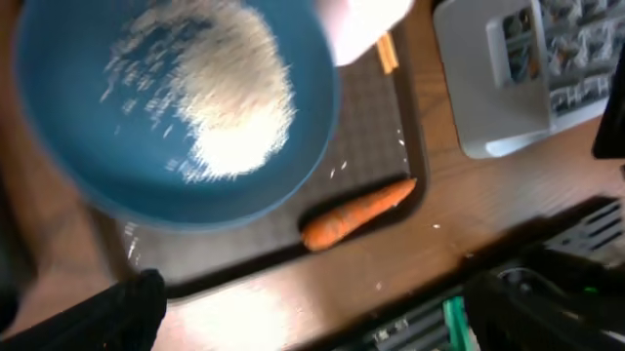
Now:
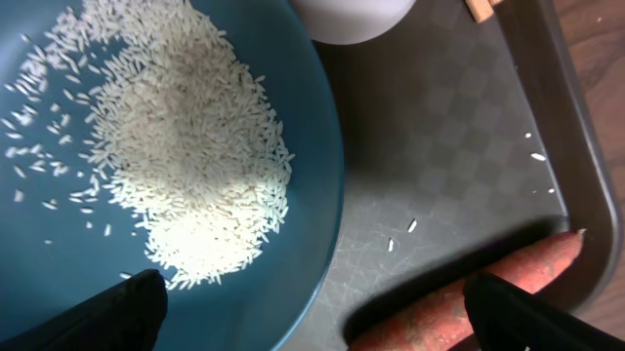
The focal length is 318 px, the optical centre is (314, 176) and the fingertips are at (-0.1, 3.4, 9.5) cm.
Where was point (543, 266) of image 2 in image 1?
[400, 190]
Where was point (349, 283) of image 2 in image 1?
[306, 194]
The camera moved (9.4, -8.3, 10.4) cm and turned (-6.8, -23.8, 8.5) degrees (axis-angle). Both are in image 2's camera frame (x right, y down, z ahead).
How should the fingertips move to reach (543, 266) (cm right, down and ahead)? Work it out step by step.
Same point in image 1: (400, 190)
Lens distortion: small
Corrected for the turn = (400, 190) rotated by (6.8, 23.8, -8.5) degrees = (570, 123)
Parallax in y = 123 − 266 = -143 px
Pixels from centre = 123 − 176 = -53 px
Depth = (focal length × move down − pixels from centre × move ahead) / parallax = (318 × (-8.3) − (-53) × 10.4) / (-143) = (-2639.4 − (-551.2)) / (-143) = -2088.2 / (-143) = 14.6 cm
Right of the camera = (x − centre x) × depth / focal length = (543 − 314) × 14.6 / 318 = 10.5 cm
Down from the camera = (y − centre y) × depth / focal length = (266 − 176) × 14.6 / 318 = 4.1 cm
Offset = (right, down, depth) − fingertips = (10.5, 4.1, 14.6) − (-0.1, 3.4, 9.5) = (10.6, 0.7, 5.1) cm
Between the fingers? no
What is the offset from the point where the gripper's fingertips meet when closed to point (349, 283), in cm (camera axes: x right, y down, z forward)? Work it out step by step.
Same point in image 1: (306, 194)
Lens distortion: small
Corrected for the turn = (306, 194) rotated by (6.8, 23.8, -8.5) degrees = (445, 146)
Parallax in y = 146 − 283 = -137 px
Pixels from centre = 146 − 176 = -30 px
Depth = (focal length × move down − pixels from centre × move ahead) / parallax = (318 × (-8.3) − (-30) × 10.4) / (-137) = (-2639.4 − (-312)) / (-137) = -2327.4 / (-137) = 17.0 cm
Right of the camera = (x − centre x) × depth / focal length = (349 − 314) × 17.0 / 318 = 1.9 cm
Down from the camera = (y − centre y) × depth / focal length = (283 − 176) × 17.0 / 318 = 5.7 cm
Offset = (right, down, depth) − fingertips = (1.9, 5.7, 17.0) − (-0.1, 3.4, 9.5) = (2.0, 2.3, 7.5) cm
Between the fingers? no
